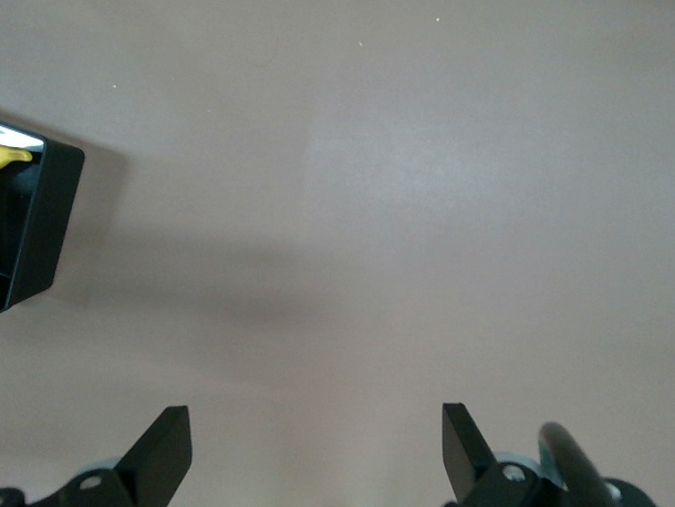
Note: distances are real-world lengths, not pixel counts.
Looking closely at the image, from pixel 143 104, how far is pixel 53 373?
44.8cm

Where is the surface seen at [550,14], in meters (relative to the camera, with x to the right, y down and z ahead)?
(0.307, -0.343, 0.607)

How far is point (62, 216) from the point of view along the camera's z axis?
627mm

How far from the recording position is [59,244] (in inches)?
25.26

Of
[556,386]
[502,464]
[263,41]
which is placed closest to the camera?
[502,464]

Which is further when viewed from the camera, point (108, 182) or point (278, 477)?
point (278, 477)

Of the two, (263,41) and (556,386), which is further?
(556,386)

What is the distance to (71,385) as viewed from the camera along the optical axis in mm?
687

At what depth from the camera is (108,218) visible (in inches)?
25.72

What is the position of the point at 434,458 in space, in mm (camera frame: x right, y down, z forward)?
(159, 336, 693)

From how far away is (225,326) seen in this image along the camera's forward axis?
2.202ft

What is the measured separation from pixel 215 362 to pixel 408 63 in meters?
0.541

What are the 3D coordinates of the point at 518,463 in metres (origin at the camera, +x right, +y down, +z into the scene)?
(0.046, 0.053, 0.107)

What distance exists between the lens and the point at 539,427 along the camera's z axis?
2.243 ft

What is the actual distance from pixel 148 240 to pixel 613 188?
27.95 inches

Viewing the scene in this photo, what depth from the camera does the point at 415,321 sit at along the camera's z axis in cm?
66.5

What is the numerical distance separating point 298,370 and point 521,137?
0.492m

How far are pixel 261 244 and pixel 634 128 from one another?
22.97 inches

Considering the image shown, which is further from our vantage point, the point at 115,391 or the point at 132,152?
the point at 115,391

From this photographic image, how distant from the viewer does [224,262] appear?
25.94 inches

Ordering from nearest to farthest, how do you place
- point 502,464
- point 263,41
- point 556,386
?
point 502,464, point 263,41, point 556,386

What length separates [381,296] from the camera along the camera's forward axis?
26.04 inches

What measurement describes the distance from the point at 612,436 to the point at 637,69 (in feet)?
1.880
